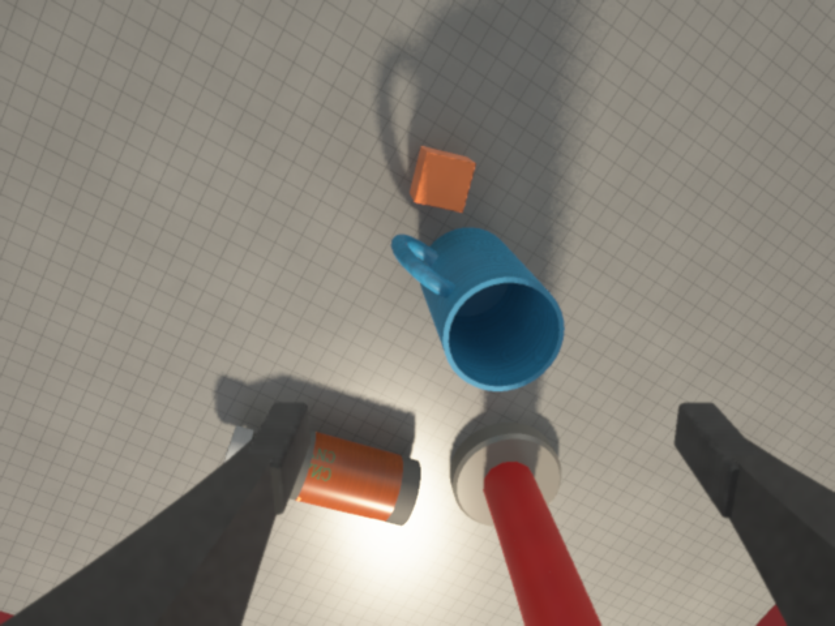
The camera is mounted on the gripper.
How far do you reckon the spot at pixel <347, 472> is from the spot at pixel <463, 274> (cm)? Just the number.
18

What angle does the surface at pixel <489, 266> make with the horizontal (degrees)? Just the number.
90

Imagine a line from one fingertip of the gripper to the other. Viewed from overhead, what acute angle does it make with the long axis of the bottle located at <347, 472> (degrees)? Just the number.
23

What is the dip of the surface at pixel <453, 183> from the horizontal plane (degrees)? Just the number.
0

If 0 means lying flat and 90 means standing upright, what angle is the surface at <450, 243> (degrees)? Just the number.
90

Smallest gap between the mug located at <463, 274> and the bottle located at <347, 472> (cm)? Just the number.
11

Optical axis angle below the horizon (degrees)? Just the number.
68

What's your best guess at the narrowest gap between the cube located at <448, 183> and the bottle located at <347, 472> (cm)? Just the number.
19

